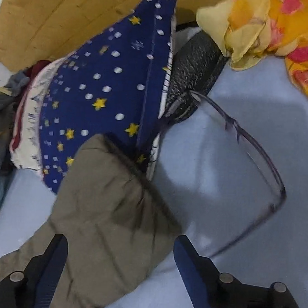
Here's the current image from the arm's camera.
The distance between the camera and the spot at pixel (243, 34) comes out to 0.14 metres.
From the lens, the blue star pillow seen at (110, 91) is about 0.21 metres away.
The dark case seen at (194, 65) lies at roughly 0.19 metres from the camera.
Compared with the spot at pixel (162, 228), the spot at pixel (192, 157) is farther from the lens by 0.05 metres.
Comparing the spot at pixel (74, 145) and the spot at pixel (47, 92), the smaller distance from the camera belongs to the spot at pixel (74, 145).
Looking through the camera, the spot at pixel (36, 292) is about 0.05 metres away.
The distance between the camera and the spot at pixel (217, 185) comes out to 0.18 metres.
